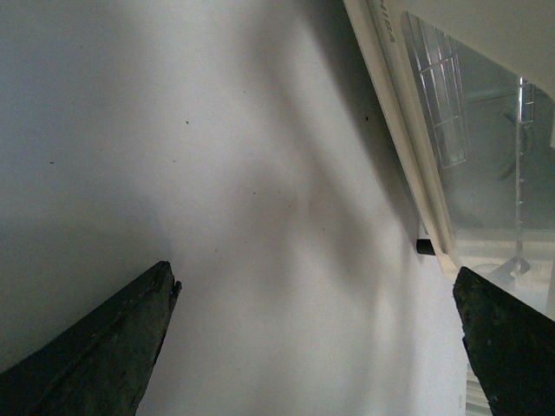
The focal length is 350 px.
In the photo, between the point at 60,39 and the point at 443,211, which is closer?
the point at 60,39

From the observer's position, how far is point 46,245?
0.08 m

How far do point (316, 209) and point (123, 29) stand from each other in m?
0.12

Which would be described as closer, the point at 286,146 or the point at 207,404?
the point at 207,404

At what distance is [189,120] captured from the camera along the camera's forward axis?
0.374ft

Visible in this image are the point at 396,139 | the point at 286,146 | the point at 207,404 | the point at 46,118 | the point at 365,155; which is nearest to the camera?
the point at 46,118

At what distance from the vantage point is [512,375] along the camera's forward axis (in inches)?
2.98

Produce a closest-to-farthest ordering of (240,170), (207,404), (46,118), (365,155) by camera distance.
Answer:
1. (46,118)
2. (207,404)
3. (240,170)
4. (365,155)

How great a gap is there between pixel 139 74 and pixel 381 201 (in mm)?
225

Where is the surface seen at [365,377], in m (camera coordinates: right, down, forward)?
(0.060, 0.111, 0.232)

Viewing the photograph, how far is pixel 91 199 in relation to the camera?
0.09m

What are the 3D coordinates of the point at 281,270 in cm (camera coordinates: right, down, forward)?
(0.2, 2.6, 15.6)

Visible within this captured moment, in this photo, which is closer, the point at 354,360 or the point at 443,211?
the point at 354,360

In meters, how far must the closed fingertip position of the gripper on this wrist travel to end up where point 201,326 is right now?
0.04

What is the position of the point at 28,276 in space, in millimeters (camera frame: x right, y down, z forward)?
(-54, 14, 74)

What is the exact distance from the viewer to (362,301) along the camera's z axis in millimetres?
236

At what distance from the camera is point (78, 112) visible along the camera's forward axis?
84mm

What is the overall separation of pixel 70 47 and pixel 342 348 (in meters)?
0.19

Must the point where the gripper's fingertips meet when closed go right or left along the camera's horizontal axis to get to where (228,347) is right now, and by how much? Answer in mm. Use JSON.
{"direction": "left", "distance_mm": 28}

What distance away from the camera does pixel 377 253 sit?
0.27m

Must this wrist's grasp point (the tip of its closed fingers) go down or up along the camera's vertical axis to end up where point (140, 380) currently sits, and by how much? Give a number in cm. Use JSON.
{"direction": "down", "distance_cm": 2.2}

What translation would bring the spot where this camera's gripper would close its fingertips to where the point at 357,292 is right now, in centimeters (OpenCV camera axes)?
(4.3, 3.4, 12.8)

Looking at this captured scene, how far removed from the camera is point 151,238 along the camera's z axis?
100mm

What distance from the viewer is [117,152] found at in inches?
3.63

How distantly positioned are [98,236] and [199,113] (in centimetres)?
5.3

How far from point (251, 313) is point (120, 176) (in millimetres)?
74

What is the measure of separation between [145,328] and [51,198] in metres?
0.04
